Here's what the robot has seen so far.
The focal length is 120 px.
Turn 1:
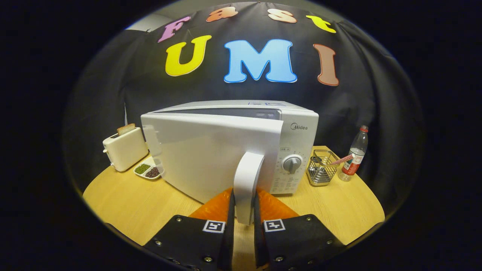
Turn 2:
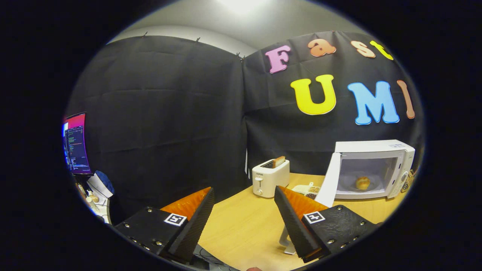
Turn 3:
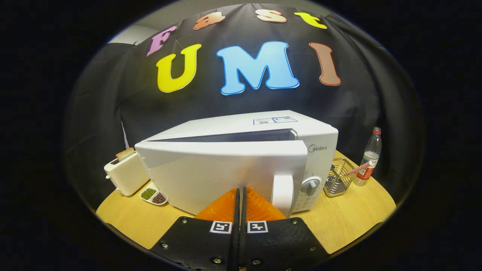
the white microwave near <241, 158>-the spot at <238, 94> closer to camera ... white microwave near <241, 158>
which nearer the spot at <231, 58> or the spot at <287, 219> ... spot at <287, 219>
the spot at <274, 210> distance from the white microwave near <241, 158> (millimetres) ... 66
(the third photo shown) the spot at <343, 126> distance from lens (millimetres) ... 457
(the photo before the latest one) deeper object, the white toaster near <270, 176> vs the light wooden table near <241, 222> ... white toaster
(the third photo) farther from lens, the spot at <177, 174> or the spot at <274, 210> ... spot at <177, 174>
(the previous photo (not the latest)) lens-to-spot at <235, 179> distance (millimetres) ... 932
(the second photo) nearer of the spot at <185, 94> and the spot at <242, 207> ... spot at <242, 207>
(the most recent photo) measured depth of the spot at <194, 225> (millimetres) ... 61
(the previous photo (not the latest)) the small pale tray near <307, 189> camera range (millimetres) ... 496
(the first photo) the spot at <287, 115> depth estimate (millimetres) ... 178
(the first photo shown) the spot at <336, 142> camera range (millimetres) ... 532
